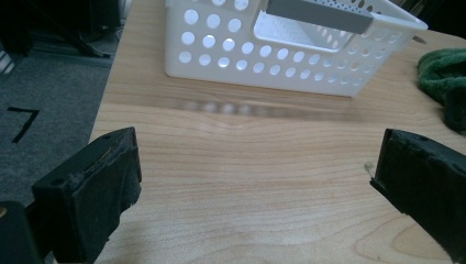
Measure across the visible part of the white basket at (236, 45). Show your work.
True size ≈ 19.6 cm
Edges: (166, 47), (401, 47)
Size in pixels = 401 - 166 = 235 px
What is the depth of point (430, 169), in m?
0.068
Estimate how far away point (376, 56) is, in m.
0.207
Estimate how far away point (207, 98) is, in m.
0.187
